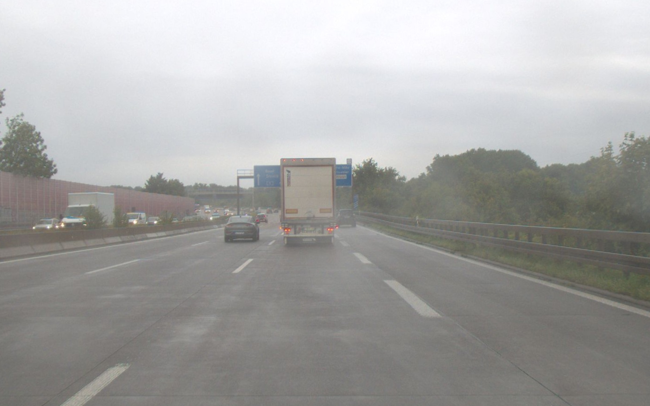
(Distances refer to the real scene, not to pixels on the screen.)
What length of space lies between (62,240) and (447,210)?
1349 inches

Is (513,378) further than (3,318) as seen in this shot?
No

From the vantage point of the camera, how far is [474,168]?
7771 centimetres

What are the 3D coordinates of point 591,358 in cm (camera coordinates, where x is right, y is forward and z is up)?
(283, 797, -158)

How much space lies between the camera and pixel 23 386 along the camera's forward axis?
663 centimetres

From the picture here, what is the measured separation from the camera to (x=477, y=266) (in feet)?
69.8

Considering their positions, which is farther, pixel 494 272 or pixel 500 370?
pixel 494 272

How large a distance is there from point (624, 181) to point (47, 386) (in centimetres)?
2187

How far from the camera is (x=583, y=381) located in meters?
6.84

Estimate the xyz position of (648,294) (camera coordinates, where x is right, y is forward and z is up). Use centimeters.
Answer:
(559, 1292, -150)

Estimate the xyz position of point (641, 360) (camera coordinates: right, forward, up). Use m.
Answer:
(3.33, 7.89, -1.58)

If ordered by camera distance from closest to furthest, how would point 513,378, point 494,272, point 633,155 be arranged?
point 513,378 → point 494,272 → point 633,155

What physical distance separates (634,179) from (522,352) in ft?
61.5

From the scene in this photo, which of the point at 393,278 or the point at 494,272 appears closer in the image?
the point at 393,278

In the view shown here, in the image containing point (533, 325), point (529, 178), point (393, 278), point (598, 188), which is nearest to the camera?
point (533, 325)

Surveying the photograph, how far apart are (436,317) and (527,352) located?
276 cm

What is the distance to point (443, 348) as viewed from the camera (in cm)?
869

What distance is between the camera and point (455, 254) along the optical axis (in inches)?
1087

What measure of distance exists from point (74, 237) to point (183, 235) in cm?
2373

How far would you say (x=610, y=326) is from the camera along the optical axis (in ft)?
33.4

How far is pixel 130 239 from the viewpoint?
45.0m

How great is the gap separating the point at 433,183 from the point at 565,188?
47.0ft

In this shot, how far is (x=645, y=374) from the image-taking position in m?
7.23
